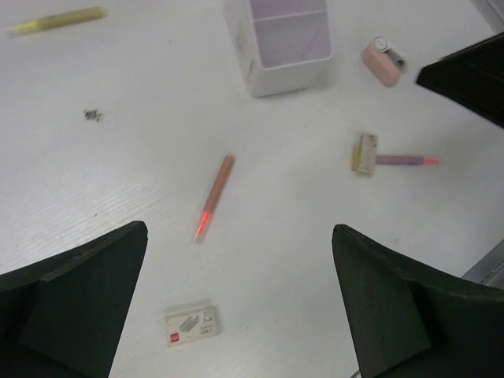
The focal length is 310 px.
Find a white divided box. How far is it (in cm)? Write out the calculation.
Pixel: (282, 37)
Edges: (234, 49), (331, 38)
Apparent size = √((331 − 234)² + (49 − 38)²) = 98 px
Real size ≈ 12.1 cm
Depth = focal length × real size ÷ apparent size = 310 × 12.1 ÷ 98 = 38.3 cm
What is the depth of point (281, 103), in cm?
41.7
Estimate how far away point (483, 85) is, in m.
0.198
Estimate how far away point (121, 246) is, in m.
0.122
